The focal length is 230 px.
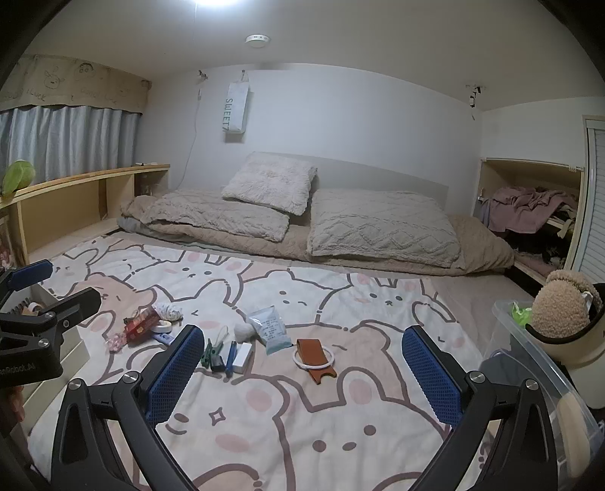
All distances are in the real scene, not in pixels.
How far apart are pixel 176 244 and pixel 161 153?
812mm

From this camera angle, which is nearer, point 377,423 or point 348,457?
point 348,457

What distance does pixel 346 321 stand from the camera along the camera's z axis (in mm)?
551

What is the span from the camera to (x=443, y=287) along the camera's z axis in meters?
0.72

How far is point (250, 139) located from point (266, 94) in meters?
0.29

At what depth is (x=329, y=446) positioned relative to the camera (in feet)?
0.83

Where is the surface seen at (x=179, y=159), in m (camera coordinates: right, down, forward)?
(-0.772, -0.625, 1.204)

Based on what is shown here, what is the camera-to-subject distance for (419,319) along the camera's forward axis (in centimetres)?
56.9

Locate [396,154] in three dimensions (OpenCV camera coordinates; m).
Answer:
(0.508, -0.585, 1.129)

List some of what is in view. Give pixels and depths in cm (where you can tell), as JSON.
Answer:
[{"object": "leather sleeve", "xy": [316, 357], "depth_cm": 42.2}, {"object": "clear plastic tub", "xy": [529, 351]}, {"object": "white box", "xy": [242, 357], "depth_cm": 39.0}, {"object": "pouch", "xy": [270, 329], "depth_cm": 46.1}]

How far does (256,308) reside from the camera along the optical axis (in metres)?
0.56

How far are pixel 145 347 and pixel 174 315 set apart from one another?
10.5 centimetres

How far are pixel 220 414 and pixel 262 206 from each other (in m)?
0.86

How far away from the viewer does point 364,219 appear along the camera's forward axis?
917 mm

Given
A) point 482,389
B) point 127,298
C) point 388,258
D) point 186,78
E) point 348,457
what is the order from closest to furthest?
point 482,389 < point 348,457 < point 127,298 < point 388,258 < point 186,78

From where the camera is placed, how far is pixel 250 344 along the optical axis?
425 millimetres

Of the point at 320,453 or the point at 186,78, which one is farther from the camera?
the point at 186,78

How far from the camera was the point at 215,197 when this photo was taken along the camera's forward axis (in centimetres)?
99.9
